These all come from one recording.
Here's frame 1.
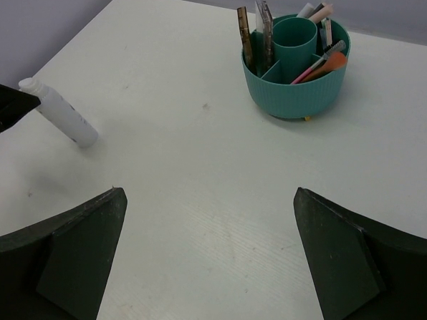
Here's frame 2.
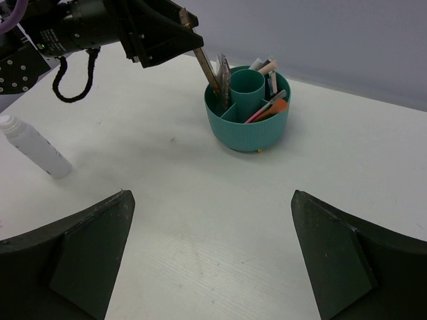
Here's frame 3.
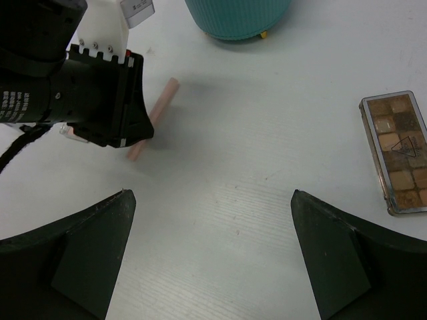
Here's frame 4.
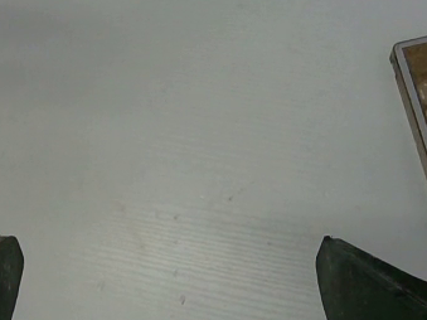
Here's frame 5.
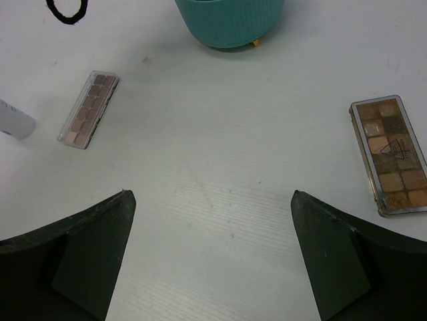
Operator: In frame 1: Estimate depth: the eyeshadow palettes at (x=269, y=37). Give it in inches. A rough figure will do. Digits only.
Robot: 14
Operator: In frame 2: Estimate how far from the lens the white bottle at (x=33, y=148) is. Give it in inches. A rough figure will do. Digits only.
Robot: 18
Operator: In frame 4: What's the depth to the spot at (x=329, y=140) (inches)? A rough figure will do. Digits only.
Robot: 12
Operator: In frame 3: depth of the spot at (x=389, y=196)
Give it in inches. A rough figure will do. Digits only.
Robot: 10
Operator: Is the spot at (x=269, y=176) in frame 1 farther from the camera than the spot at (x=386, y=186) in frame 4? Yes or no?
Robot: Yes
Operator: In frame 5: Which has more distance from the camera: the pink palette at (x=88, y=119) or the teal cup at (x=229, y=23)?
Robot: pink palette
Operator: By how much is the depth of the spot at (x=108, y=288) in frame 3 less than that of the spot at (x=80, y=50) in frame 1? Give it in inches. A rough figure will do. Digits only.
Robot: 23
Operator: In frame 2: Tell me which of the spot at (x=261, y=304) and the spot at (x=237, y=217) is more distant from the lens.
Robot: spot at (x=237, y=217)
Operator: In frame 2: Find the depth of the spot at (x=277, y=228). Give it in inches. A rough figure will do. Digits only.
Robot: 16
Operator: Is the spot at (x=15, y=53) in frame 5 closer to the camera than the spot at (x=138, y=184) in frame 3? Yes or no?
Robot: No
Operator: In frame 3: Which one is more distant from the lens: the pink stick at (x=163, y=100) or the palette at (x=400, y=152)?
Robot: pink stick
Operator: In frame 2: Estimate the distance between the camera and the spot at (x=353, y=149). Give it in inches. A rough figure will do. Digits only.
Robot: 19
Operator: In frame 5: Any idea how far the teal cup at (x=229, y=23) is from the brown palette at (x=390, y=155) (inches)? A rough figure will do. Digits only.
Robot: 9
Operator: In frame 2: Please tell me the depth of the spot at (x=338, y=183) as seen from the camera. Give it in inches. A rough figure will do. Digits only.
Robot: 17
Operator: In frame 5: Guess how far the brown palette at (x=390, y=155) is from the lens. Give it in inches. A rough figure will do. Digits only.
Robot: 11
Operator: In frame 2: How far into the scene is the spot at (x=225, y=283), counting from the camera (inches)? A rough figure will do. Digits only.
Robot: 15
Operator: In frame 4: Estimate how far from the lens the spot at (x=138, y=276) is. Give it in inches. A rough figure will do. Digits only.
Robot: 12
